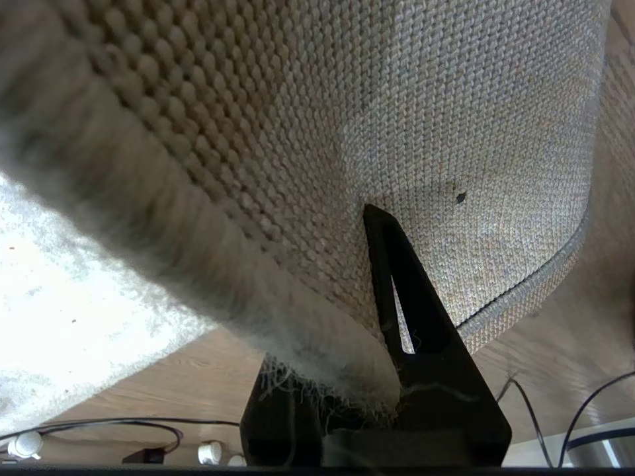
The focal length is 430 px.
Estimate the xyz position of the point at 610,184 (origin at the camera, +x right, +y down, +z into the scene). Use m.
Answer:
(0.253, -0.046, 0.372)

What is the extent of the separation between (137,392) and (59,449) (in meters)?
0.358

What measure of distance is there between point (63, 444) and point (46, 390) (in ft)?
1.047

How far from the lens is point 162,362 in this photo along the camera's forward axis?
22.11 inches

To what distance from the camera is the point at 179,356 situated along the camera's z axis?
54.5 centimetres

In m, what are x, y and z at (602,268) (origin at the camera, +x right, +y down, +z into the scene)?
(0.319, 0.034, 0.482)

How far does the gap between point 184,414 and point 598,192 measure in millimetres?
696

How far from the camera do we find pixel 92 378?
577 mm

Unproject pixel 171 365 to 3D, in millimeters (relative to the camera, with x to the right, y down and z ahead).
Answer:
(-195, 171, 574)

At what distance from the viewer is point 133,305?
43.6 cm

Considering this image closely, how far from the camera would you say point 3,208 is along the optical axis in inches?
12.04

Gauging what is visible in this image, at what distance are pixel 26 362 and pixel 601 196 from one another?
0.645 metres

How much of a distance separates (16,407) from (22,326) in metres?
0.285

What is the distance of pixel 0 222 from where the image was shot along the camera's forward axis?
0.316 metres

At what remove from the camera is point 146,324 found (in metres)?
0.472

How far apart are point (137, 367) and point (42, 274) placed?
23.6 cm

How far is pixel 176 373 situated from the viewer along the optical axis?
59.6 centimetres

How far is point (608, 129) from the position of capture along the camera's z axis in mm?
321
